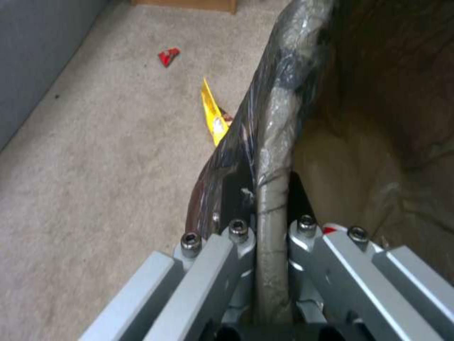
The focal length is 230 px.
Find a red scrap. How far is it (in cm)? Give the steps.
Location: (168, 56)
Edge pixels: (161, 62), (176, 47)
Apparent size = sqrt((176 - 161)**2 + (62 - 47)**2) = 21 px
Physical size ~ 6.7 cm
Distance from the camera = focal length * physical size / apparent size = 230 * 6.7 / 21 = 73.4 cm
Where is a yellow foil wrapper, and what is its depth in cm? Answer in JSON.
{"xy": [213, 119], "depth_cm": 54.2}
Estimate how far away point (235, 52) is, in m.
0.722
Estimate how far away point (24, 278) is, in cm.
38.6
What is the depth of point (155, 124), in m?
0.567
